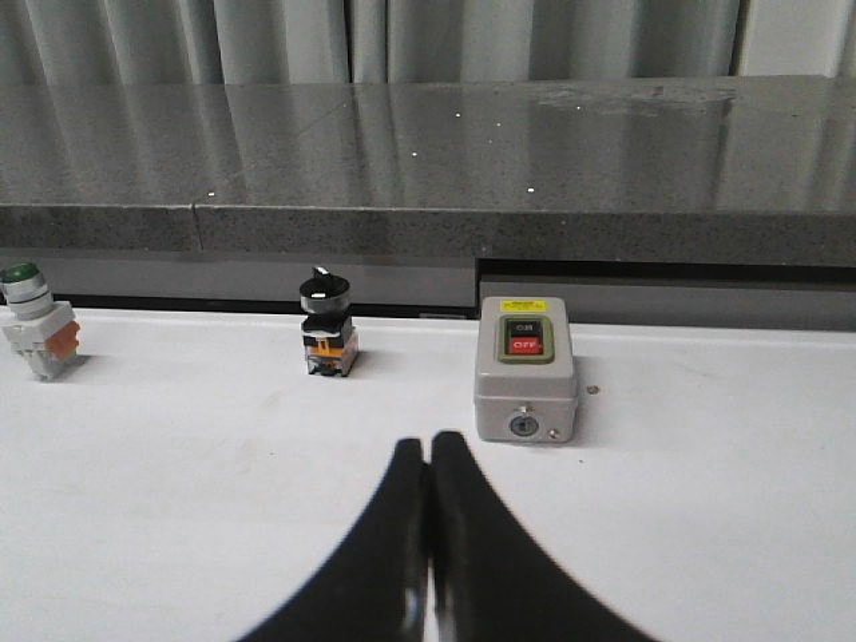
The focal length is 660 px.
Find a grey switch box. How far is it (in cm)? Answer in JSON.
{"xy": [524, 368], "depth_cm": 37.9}
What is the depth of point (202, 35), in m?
1.093
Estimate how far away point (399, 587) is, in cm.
6.9
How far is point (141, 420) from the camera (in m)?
0.432
